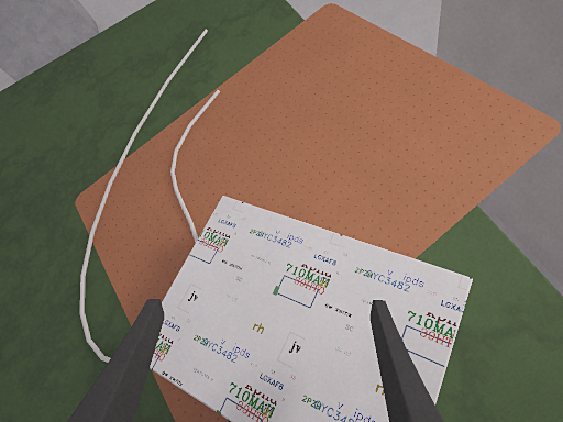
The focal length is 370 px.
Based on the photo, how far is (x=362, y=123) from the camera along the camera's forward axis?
28.9 centimetres

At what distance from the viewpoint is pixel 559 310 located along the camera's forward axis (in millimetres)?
198

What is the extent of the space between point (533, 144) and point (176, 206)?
0.262 m

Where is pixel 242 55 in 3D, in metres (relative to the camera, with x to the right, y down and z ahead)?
(-0.039, -0.155, 0.367)

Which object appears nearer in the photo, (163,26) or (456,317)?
(456,317)

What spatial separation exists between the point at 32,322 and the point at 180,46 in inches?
11.92

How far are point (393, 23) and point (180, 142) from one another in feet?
4.017

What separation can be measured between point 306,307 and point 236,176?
0.459 feet

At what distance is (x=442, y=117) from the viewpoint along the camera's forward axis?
27.1cm

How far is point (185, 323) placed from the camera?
0.210m

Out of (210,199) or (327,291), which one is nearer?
(327,291)

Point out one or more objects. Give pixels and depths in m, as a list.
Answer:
- box [298,320]: 0.193 m

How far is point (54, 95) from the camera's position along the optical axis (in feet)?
1.410

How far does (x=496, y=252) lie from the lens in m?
0.220

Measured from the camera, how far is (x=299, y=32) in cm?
35.8

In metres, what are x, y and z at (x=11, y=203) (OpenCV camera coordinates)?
(-0.266, -0.007, 0.363)

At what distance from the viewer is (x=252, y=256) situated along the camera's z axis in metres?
0.218

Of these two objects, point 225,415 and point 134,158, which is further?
point 134,158
